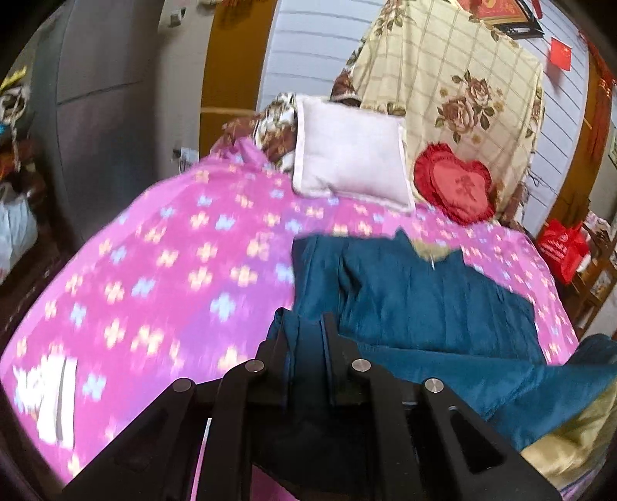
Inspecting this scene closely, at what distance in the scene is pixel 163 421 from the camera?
4.8 cm

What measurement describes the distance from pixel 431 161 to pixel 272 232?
0.784 meters

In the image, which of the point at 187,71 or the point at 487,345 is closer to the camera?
the point at 487,345

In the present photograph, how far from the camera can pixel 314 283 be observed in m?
0.314

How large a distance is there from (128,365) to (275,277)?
0.267 metres

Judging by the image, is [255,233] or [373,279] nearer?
[373,279]

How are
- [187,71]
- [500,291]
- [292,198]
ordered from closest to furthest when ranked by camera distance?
[500,291], [292,198], [187,71]

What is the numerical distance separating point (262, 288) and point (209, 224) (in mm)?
196

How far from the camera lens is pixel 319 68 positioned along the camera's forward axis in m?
0.812

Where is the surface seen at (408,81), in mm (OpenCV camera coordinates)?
(383, -684, 664)

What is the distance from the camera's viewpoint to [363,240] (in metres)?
0.422

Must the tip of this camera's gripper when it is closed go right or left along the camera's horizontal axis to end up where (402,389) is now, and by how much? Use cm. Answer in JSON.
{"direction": "right", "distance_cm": 3.2}

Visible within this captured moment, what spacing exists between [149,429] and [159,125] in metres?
1.643

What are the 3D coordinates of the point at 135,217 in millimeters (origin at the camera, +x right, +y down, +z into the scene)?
(-383, -90, 417)

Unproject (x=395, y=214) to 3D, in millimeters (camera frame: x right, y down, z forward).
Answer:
(260, -132, 666)

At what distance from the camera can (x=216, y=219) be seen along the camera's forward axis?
0.465 metres

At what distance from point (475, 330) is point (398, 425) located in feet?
1.116

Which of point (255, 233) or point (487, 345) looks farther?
point (255, 233)

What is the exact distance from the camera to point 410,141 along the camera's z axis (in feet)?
2.667

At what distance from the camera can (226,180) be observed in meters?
0.581

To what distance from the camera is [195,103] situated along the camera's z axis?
38.86 inches

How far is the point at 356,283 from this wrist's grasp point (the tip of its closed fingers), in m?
0.197

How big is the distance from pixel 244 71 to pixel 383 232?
100.7cm

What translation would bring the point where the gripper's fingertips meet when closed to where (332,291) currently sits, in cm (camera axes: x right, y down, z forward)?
(3.3, 1.0, 18.5)

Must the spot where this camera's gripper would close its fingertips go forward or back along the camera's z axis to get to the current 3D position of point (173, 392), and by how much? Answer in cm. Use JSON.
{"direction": "back", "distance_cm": 7.1}

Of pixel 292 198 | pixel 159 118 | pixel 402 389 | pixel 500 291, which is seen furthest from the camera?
pixel 159 118

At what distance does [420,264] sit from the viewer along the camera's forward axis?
362 millimetres
